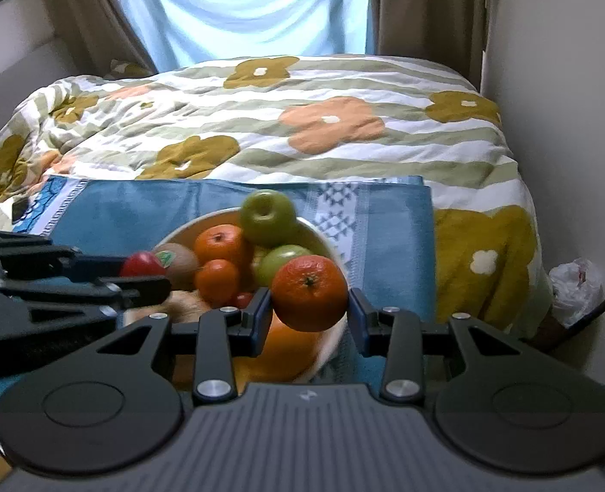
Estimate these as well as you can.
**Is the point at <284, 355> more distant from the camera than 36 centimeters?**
No.

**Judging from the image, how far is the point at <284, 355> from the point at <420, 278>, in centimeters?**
14.5

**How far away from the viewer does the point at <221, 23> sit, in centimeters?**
128.1

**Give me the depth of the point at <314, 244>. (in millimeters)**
290

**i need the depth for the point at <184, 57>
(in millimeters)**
1434

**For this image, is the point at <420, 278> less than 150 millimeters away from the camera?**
No.

